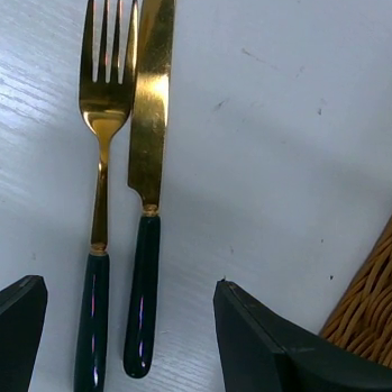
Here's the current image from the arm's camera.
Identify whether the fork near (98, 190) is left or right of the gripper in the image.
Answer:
left
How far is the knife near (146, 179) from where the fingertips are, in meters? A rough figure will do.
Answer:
roughly 0.07 m
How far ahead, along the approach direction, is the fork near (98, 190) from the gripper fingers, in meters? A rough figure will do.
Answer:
roughly 0.06 m
